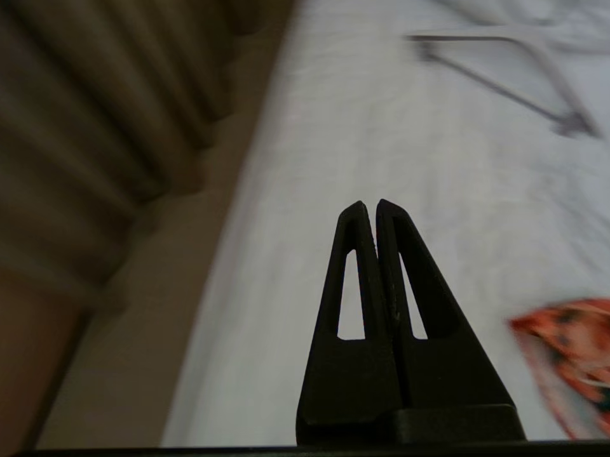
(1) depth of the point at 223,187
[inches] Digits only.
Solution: 63.7
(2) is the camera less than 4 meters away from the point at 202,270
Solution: Yes
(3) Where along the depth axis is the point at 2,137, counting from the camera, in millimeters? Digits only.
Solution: 1124
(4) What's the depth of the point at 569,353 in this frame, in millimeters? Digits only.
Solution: 553
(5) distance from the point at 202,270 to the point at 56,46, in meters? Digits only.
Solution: 0.767
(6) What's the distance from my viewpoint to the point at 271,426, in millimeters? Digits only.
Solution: 600
